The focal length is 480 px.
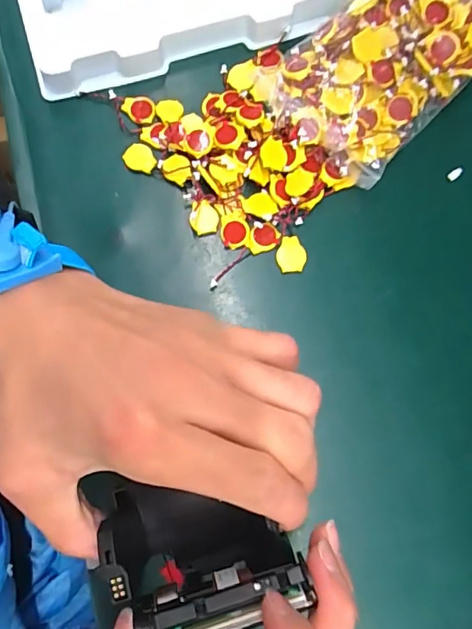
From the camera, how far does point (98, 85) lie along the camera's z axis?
0.363 m

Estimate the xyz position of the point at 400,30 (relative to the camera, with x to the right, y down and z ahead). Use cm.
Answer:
(11.2, -19.3, 34.0)

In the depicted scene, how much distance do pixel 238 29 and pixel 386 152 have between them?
14.1 centimetres

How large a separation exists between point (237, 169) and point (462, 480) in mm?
251

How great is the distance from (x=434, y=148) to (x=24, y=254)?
28.8cm

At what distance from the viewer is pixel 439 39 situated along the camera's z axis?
338 millimetres

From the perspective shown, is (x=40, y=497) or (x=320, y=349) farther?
(x=320, y=349)

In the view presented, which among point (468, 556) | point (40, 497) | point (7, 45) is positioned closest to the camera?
point (40, 497)

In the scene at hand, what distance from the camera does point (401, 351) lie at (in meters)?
0.323

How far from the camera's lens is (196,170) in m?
0.336

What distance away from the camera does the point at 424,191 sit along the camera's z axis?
0.348 m

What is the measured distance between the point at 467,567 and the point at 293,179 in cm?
27.4

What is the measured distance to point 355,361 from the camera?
324 millimetres

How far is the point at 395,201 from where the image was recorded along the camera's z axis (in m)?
0.347

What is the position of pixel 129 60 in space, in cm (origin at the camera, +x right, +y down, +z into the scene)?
(-7.8, -18.3, 35.1)

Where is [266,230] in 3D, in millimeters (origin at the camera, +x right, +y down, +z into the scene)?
(21, -58, 336)

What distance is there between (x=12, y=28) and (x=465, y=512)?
472 mm

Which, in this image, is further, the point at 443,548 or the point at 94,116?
the point at 94,116

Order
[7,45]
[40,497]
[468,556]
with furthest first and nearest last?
[7,45], [468,556], [40,497]

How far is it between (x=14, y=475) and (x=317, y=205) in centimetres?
25.8

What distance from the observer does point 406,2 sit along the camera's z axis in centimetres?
33.9

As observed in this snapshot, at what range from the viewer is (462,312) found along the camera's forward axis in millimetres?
327
